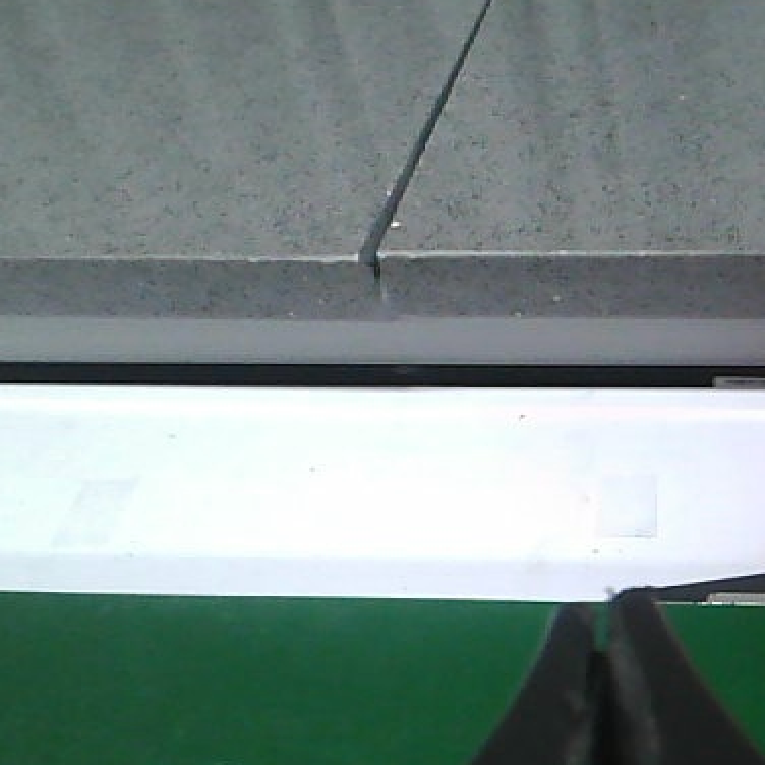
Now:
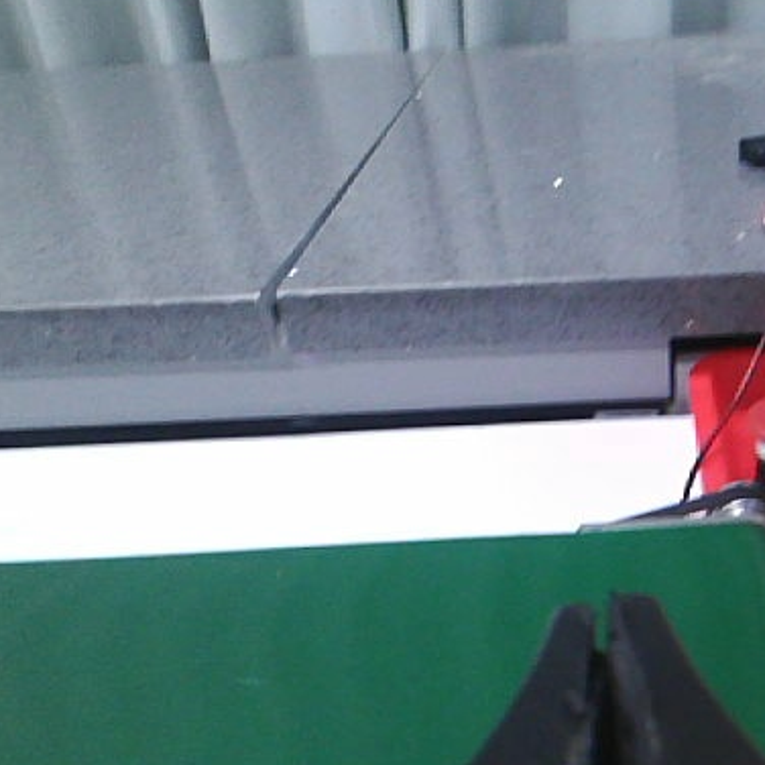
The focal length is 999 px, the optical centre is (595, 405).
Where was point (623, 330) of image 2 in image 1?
[755, 306]
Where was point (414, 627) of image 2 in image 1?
hidden
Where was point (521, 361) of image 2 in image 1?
[639, 326]
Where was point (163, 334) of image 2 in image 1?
[260, 290]
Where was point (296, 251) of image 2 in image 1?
[395, 193]
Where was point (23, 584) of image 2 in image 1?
[136, 626]
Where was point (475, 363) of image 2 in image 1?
[588, 326]
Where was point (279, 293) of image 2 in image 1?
[380, 255]
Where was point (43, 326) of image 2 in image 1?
[136, 277]
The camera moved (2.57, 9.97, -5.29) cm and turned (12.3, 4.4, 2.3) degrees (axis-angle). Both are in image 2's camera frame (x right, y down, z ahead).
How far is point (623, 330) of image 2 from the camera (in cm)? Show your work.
Same point in image 1: (755, 306)
Lens distortion: small
Corrected for the turn = (755, 306) rotated by (-12.3, -4.4, -2.3) degrees = (677, 516)
Parallax in y = 516 - 330 = 186 px
Pixels from centre = 516 - 405 = 111 px
Depth = (focal length * move down - pixels from centre * move ahead) / parallax = (999 * 9.97 - 111 * (-5.29)) / 186 = (9960.03 - (-587.19)) / 186 = 10547.22 / 186 = 56.7 cm
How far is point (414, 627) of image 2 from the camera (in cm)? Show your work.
Same point in image 1: hidden, so can't triangulate
Depth by eye: about 36.1 cm
